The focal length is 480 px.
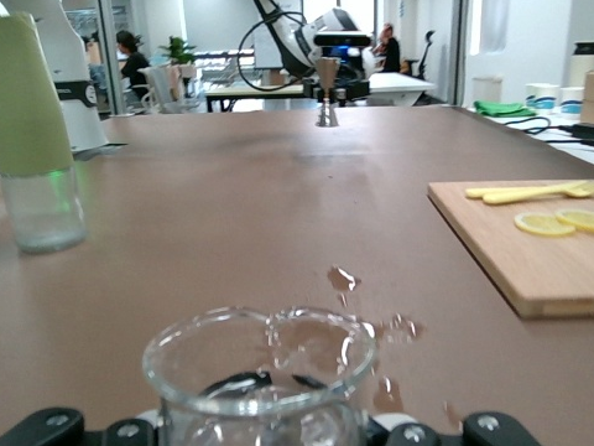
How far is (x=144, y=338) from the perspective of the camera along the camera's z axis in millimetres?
350

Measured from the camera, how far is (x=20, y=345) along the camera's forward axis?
349 millimetres

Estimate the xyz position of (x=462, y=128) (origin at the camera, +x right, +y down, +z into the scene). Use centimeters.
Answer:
(41.6, -23.8, 118.2)

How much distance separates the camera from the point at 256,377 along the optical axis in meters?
0.166

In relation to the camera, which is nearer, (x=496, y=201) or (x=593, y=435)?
(x=593, y=435)

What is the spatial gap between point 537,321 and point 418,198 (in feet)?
1.037

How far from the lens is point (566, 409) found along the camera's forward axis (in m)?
0.262

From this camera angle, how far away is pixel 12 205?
49.8cm

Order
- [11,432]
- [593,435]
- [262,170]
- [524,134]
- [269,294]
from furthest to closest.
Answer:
[524,134] > [262,170] > [269,294] > [593,435] > [11,432]

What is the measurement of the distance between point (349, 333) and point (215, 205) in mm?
372

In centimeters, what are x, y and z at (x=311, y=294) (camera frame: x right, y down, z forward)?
(1.2, 6.0, 40.4)

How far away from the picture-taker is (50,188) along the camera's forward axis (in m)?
0.500

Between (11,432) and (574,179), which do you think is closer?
(11,432)

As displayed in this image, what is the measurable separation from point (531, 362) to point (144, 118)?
1.498m

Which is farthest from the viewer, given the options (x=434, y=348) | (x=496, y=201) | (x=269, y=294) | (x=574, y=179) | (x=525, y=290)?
(x=574, y=179)

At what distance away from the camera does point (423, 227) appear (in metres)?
0.541

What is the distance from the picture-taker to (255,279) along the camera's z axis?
0.435m

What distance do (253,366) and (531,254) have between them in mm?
271

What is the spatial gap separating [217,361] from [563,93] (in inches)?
54.63

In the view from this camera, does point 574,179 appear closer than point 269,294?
No

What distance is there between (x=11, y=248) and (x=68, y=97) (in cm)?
54.8

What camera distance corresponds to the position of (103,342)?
1.146ft

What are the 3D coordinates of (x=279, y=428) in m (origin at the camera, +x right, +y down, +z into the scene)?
(-0.006, 0.066, 0.156)
